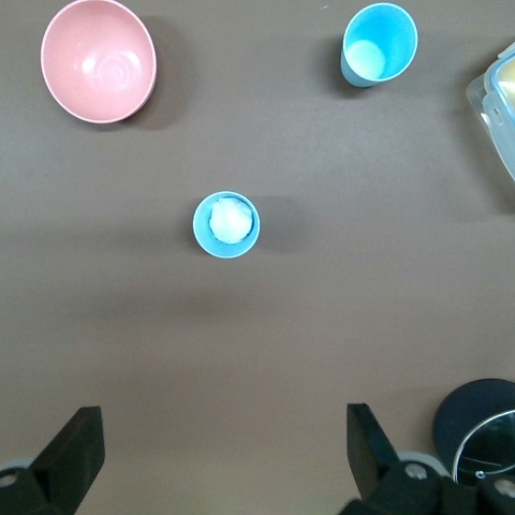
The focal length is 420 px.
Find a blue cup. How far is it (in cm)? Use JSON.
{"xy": [225, 251], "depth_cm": 53.4}
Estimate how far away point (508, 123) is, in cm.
45.2
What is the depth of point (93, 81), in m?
0.514
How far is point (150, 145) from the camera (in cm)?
53.9
